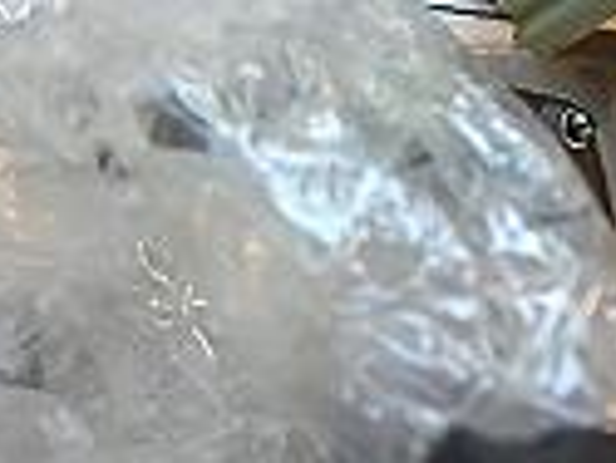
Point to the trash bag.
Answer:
(391, 224)

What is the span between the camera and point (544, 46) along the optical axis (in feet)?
3.068

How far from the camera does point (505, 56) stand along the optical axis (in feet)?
3.140

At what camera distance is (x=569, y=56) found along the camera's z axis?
3.349 feet

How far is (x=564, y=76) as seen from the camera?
1.017m

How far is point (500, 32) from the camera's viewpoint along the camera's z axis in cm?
94.7

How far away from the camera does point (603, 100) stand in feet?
3.405

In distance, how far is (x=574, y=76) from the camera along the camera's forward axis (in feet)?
3.358

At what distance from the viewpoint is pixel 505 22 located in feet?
3.075
